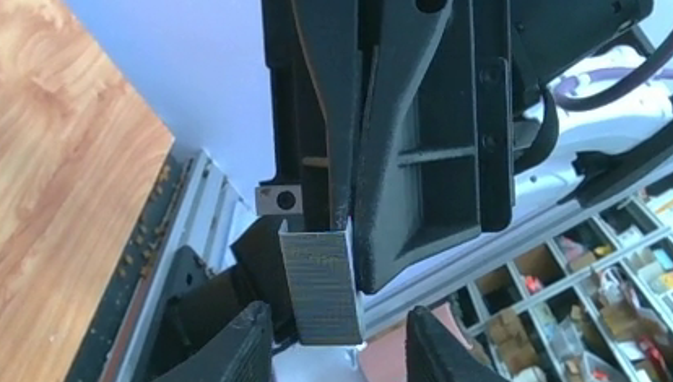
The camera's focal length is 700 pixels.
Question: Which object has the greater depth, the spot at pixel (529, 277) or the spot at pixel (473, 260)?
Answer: spot at pixel (529, 277)

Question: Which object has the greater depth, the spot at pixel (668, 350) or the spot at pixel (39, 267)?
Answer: spot at pixel (668, 350)

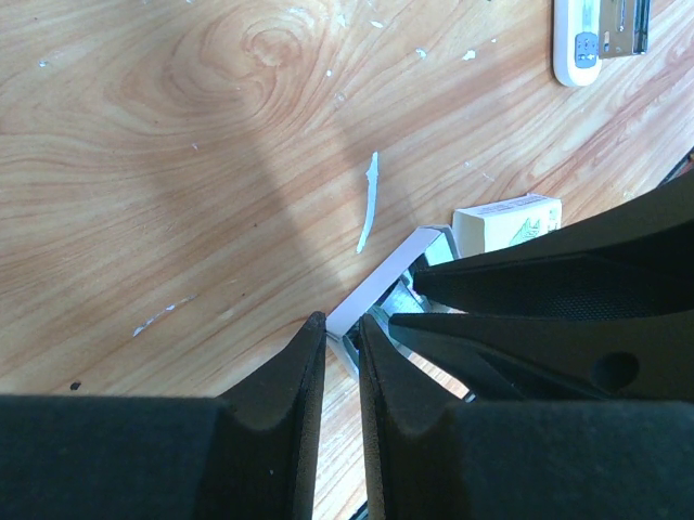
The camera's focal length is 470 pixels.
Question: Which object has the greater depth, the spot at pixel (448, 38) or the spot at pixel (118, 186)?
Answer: spot at pixel (448, 38)

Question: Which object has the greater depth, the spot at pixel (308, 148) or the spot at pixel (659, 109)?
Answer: spot at pixel (659, 109)

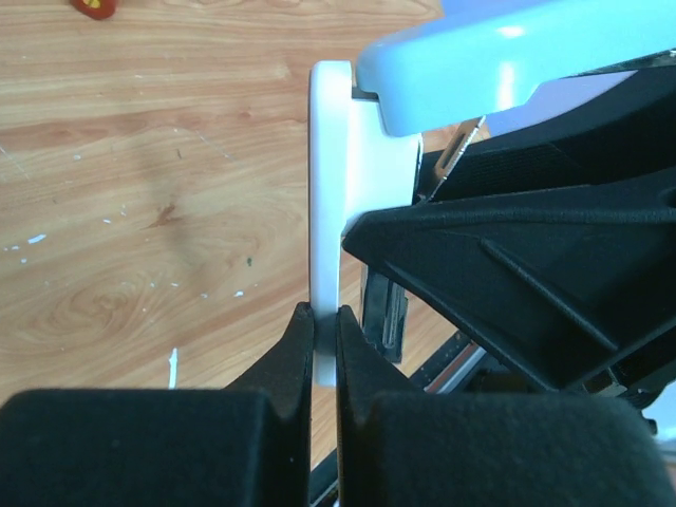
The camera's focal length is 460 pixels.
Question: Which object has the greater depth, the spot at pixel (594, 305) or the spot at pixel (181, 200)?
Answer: spot at pixel (181, 200)

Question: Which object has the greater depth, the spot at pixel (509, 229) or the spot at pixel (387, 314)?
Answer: spot at pixel (387, 314)

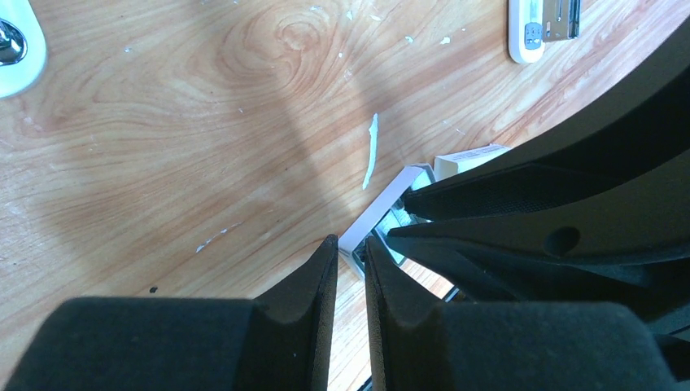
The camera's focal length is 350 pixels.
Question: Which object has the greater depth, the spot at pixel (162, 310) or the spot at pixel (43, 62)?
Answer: spot at pixel (43, 62)

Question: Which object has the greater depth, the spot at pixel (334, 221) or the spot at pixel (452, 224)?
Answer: spot at pixel (334, 221)

